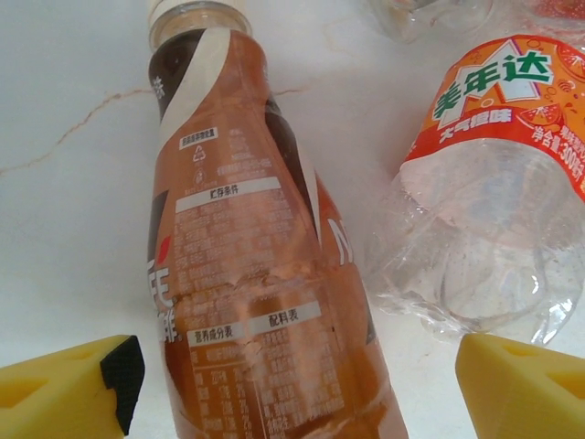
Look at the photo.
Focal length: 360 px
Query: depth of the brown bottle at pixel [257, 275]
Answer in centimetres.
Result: 7.9cm
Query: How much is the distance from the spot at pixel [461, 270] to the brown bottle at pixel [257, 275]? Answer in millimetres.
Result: 57mm
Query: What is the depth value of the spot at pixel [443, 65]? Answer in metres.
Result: 0.153m
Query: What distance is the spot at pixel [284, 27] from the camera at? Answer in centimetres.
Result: 14.3cm
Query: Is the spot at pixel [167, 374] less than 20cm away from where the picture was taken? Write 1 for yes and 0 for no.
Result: 1
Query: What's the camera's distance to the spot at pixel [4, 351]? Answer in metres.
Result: 0.120m
